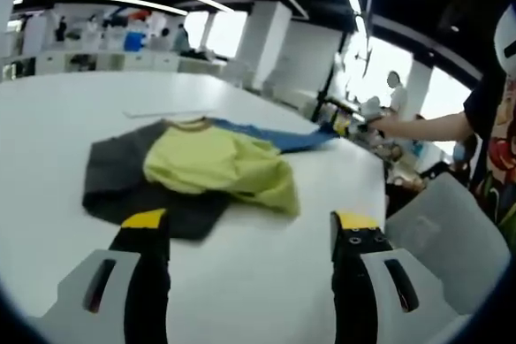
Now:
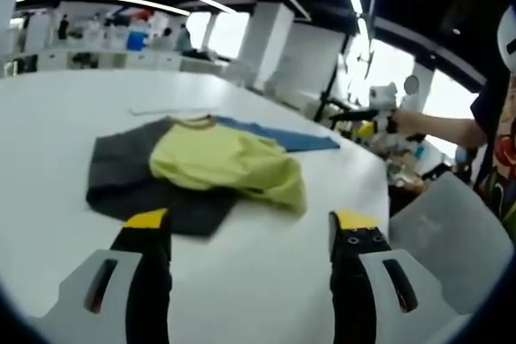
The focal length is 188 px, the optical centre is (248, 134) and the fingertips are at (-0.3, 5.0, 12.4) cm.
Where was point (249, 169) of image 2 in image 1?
[242, 172]
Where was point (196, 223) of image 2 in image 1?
[190, 227]
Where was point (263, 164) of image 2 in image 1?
[256, 168]
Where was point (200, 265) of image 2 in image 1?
[194, 268]
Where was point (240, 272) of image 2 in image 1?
[233, 276]
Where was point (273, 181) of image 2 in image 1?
[265, 185]
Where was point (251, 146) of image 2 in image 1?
[244, 149]
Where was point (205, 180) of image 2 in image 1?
[198, 185]
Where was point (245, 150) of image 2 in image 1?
[238, 153]
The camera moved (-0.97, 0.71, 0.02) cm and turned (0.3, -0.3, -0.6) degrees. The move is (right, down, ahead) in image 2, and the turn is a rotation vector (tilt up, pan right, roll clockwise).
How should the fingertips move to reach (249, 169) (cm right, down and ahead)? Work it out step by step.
In image 1: (242, 172)
Lens distortion: small
Without the rotation = (242, 172) rotated by (-0.3, 0.3, 0.6) degrees = (243, 173)
Shift in x = 243 - 249 = -6 px, too small to triangulate
Depth ≈ 24.5 cm
Right of the camera = (x - centre x) · depth / focal length = (249 - 248) · 24.5 / 188 = 0.1 cm
Down from the camera = (y - centre y) · depth / focal length = (169 - 134) · 24.5 / 188 = 4.6 cm
Offset = (right, down, depth) - fingertips = (0.1, 4.6, 24.5) - (-0.3, 5.0, 12.4) = (0.4, -0.4, 12.1) cm
Between the fingers? no
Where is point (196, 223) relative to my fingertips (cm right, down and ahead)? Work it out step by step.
In image 1: (190, 227)
Lens distortion: too large to triangulate
Depth ≈ 19.1 cm
Right of the camera ≈ -5.9 cm
Down from the camera ≈ 10.2 cm
Offset = (right, down, depth) - fingertips = (-5.9, 10.2, 19.1) - (-0.3, 5.0, 12.4) = (-5.6, 5.2, 6.7) cm
Between the fingers? no
